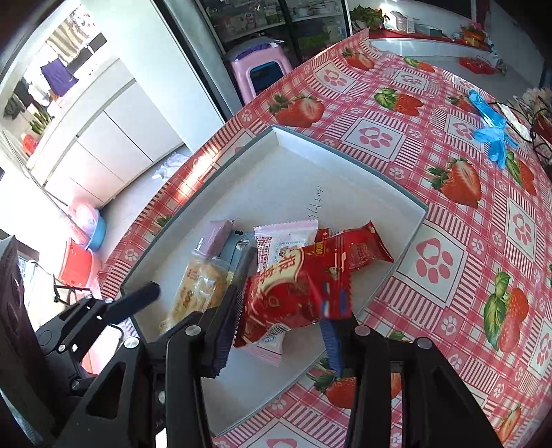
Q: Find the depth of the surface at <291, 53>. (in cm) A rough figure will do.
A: About 104 centimeters
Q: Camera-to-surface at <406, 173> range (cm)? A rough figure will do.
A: About 21 centimeters
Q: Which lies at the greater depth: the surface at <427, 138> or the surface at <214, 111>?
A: The surface at <214, 111>
